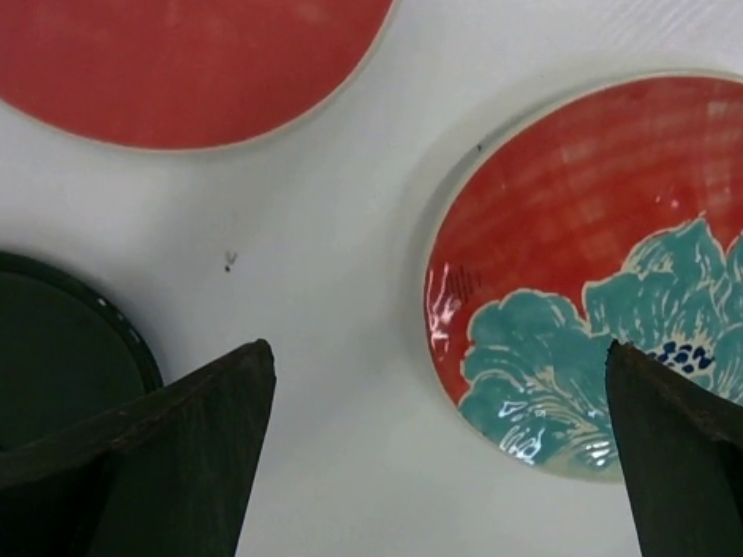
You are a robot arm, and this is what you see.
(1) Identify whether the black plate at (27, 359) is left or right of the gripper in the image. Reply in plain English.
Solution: Confirmed: left.
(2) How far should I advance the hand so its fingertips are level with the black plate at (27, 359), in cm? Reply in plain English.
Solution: It's 9.2 cm.
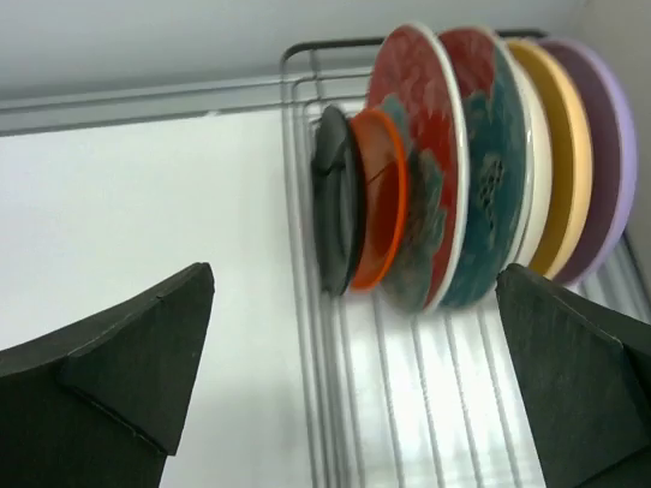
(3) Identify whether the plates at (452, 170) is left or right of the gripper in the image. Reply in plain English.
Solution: Confirmed: right.
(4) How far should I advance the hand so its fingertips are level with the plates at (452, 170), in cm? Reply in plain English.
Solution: It's 12.4 cm.
